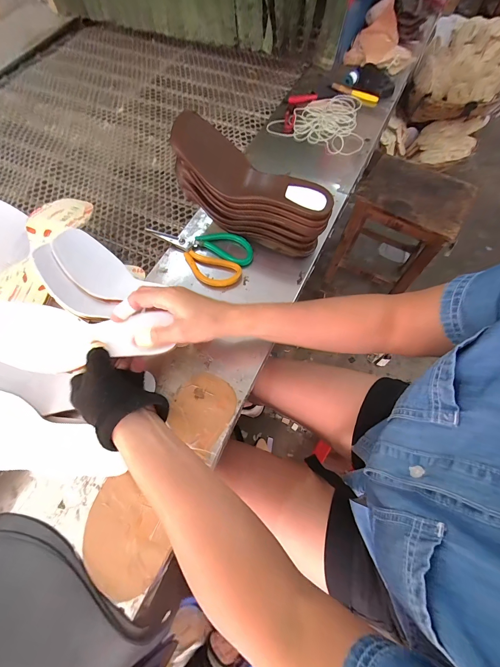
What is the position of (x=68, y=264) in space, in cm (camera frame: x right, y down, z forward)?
(-25.0, -9.5, 38.8)

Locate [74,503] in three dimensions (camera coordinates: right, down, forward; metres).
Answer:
(-0.209, 0.202, 0.334)

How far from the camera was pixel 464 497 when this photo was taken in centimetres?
19.6

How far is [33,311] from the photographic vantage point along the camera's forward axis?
1.168 ft

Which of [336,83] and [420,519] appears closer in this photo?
[420,519]

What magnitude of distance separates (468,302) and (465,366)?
6.8cm

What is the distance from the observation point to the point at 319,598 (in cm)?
22.1

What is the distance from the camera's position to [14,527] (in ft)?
1.049

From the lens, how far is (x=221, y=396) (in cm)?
37.7

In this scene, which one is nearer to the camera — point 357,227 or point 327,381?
point 327,381

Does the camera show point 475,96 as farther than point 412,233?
Yes

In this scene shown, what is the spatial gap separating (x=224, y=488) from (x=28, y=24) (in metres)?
1.361

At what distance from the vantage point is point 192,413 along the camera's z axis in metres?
0.368

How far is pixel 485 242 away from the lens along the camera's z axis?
134.4 centimetres

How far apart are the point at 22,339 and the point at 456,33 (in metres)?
1.999

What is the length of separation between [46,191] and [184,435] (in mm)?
577

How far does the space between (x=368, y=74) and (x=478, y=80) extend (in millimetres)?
1012

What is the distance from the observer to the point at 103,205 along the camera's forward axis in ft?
1.834

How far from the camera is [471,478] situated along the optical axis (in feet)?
0.655

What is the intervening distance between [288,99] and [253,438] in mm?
991

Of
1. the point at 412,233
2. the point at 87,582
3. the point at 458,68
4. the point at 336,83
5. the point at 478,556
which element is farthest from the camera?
the point at 458,68

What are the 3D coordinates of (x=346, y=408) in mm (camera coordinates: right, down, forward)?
(176, 137, 514)

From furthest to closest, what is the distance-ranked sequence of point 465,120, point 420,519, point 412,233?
point 465,120
point 412,233
point 420,519
